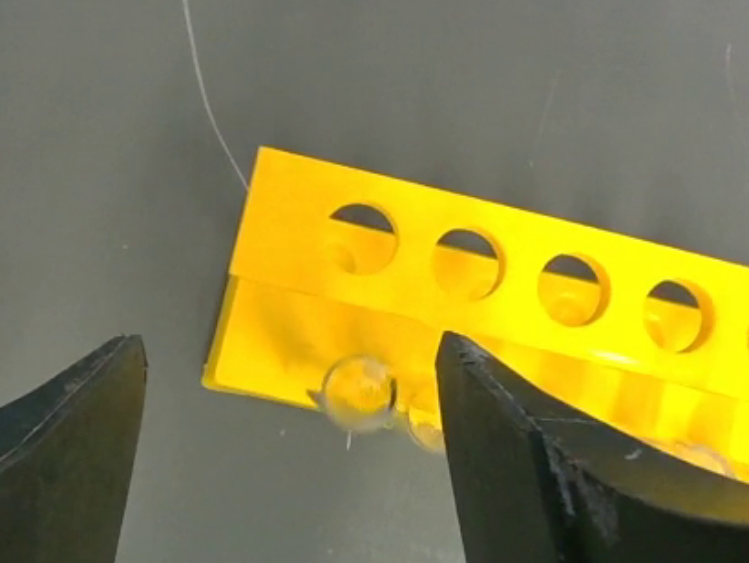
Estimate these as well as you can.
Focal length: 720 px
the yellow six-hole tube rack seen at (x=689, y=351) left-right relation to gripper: right
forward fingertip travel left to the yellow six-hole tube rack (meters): 0.033
